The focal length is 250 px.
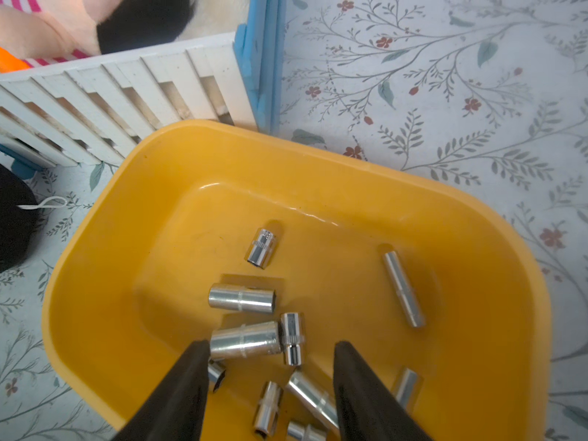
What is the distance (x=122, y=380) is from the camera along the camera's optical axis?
0.133 meters

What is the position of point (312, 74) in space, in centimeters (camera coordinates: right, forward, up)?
(1.7, 26.3, 14.5)

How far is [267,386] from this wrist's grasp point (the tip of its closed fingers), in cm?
8.1

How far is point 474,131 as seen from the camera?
0.722 feet

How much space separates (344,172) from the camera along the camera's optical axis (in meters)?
0.151

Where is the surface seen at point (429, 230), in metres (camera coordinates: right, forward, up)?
(0.081, 0.159, -0.005)

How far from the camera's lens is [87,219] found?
0.150 m

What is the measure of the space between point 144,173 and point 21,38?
0.391 feet

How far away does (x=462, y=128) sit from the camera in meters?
0.222

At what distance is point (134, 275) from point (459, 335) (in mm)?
232

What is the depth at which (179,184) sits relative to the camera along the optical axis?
0.679 feet

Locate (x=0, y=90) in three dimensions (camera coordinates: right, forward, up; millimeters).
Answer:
(-228, 165, 94)

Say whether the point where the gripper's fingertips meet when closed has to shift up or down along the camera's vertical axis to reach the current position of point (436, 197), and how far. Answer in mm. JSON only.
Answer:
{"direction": "up", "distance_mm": 61}

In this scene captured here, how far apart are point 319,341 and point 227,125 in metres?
0.151

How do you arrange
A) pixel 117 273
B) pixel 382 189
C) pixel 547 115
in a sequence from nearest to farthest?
1. pixel 382 189
2. pixel 117 273
3. pixel 547 115

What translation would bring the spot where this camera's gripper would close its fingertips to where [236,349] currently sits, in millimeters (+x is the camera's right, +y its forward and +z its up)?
(-29, 65, -30)

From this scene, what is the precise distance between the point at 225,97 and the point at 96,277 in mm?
151

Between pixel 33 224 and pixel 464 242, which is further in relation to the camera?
pixel 33 224

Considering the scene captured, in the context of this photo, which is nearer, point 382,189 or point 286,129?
point 382,189

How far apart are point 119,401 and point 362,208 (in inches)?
6.84

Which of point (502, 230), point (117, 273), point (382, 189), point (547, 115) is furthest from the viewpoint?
point (547, 115)

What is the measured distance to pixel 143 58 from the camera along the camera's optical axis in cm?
15.1

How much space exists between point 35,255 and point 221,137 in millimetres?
233

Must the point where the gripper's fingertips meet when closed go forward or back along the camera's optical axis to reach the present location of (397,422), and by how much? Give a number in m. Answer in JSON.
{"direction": "back", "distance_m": 0.032}

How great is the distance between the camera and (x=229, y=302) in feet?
0.569

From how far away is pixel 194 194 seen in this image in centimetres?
21.9

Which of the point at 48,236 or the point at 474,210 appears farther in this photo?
the point at 48,236
